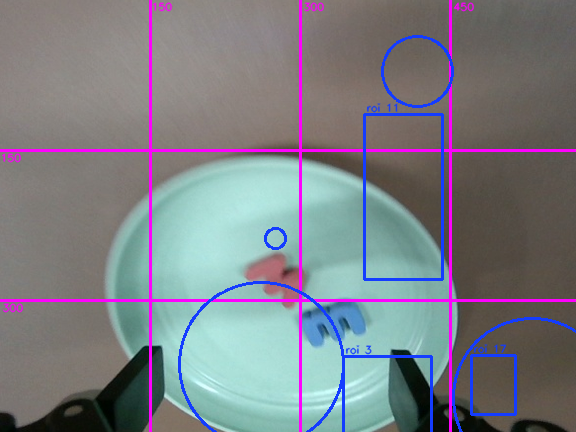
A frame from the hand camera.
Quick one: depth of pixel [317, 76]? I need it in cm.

18.8 cm

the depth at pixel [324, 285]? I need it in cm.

22.9 cm

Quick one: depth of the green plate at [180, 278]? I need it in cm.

24.0 cm

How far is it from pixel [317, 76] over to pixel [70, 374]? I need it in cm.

28.4 cm

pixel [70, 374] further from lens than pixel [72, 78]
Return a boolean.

true

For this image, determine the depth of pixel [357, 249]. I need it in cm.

21.6 cm

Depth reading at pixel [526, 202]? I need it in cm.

20.0 cm

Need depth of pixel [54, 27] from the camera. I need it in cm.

19.5 cm

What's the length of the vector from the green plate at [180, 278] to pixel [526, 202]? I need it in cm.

20.4 cm

